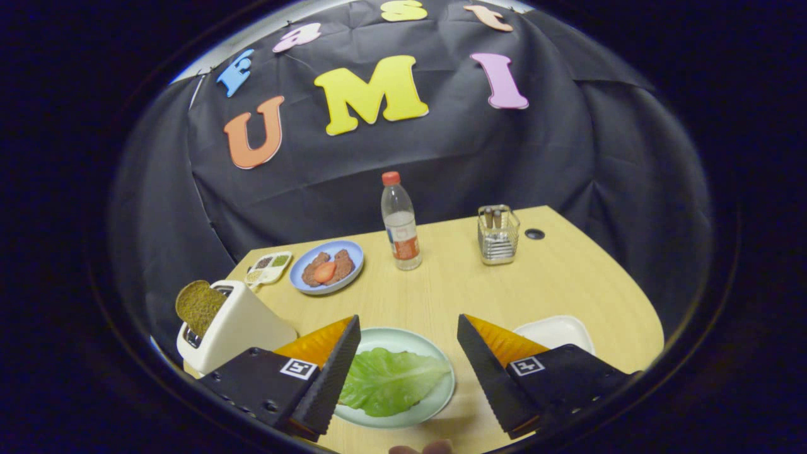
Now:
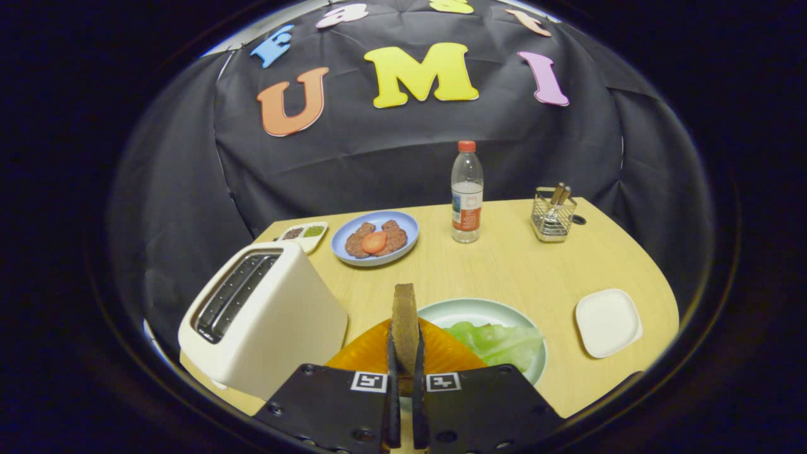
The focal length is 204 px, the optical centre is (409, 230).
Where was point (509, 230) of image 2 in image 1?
[453, 254]
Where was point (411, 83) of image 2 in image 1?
[360, 106]
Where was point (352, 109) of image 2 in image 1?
[307, 138]
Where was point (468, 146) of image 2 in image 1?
[392, 179]
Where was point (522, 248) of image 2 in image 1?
[463, 273]
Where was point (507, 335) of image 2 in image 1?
[419, 363]
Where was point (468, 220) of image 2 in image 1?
[403, 250]
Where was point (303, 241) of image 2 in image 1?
[270, 271]
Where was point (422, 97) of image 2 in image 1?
[372, 119]
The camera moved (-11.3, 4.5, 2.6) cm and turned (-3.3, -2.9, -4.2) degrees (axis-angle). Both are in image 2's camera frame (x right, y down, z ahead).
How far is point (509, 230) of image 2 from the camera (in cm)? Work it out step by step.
In image 1: (453, 254)
Lens distortion: too large to triangulate
Estimated depth ≈ 45.5 cm
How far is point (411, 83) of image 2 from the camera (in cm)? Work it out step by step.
In image 1: (360, 106)
Lens distortion: too large to triangulate
Estimated depth ≈ 51.1 cm
